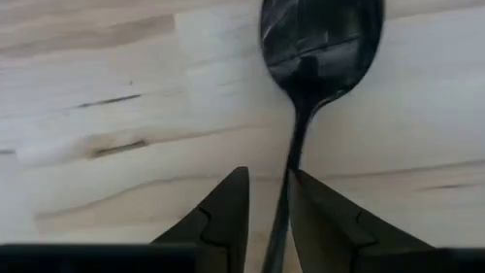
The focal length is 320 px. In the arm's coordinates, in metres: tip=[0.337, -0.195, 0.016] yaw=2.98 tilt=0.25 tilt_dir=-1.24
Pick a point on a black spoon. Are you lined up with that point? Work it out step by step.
Black spoon: at (320, 18)
Where the gripper would land: (272, 163)
Error right in the image: about 0.016 m
Error up in the image: about 0.056 m
Image right, in the arm's axes = (cos(yaw), sin(yaw)) = (cos(2.98), sin(2.98)) = (-0.987, 0.161)
Image up, in the arm's axes = (-sin(yaw), cos(yaw)) = (-0.161, -0.987)
Move = error right * image right + error up * image up = 0.016 * (-0.987, 0.161) + 0.056 * (-0.161, -0.987) = (-0.025, -0.053) m
Goal = tip + move = (0.337, -0.195) + (-0.025, -0.053) = (0.312, -0.248) m
Distance to move = sqrt((-0.025)^2 + (-0.053)^2) = 0.059 m
Lined up (within 0.02 m)? 0.059 >= 0.02, so no
